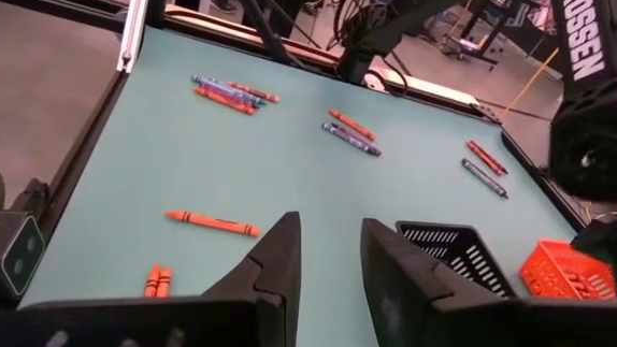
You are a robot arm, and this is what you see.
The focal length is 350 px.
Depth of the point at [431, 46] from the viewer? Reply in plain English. I'd say 415.4 centimeters.
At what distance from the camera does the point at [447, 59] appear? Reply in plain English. I'd say 397.2 centimeters.
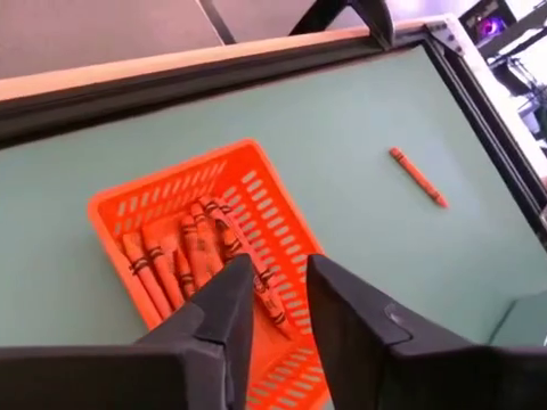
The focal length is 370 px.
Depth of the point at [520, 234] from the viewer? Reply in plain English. I'd say 56.8 centimeters.
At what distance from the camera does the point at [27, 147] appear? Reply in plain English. I'd say 22.1 centimeters.
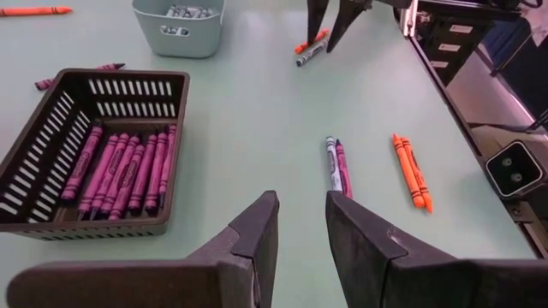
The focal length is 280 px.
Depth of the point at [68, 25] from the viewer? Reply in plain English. I'd say 39.5 centimeters.
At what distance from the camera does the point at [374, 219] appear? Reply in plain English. I'd say 7.9 centimeters.
